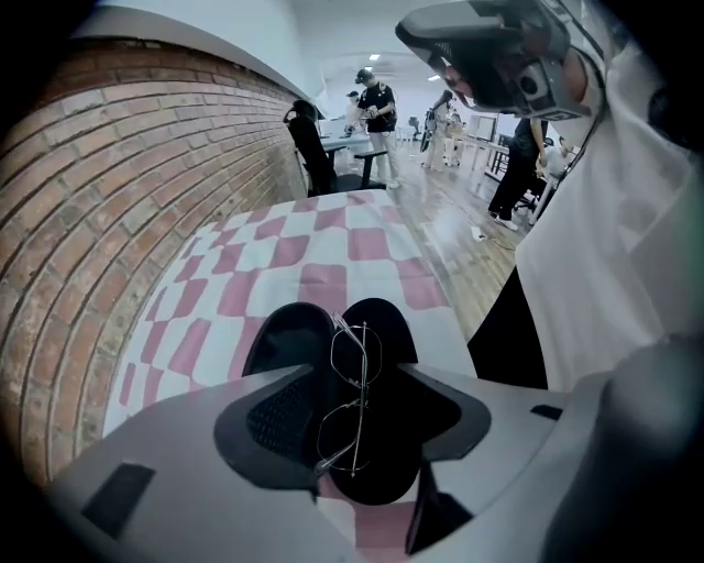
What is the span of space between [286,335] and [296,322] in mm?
16

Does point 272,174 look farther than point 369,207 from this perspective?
Yes

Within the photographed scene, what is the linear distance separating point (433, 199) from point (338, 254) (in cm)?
222.3

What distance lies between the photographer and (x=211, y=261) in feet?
0.930

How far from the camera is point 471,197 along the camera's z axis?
1.928 meters

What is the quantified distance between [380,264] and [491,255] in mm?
1508

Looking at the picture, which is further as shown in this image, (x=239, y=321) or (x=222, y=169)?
(x=222, y=169)

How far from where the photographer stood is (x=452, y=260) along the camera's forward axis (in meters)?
1.186

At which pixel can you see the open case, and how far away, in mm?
[285, 337], 149 mm

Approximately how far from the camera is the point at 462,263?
115.2 centimetres

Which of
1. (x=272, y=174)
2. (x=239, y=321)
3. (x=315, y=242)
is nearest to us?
(x=239, y=321)

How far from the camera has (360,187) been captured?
3.652 feet

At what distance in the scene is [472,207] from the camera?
1737mm

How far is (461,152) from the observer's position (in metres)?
2.852

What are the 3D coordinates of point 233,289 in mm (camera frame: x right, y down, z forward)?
(-184, 11, 226)

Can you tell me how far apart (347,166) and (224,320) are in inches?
142.46

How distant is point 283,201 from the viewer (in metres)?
1.142

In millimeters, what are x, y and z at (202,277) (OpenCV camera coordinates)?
(-286, -10, 255)
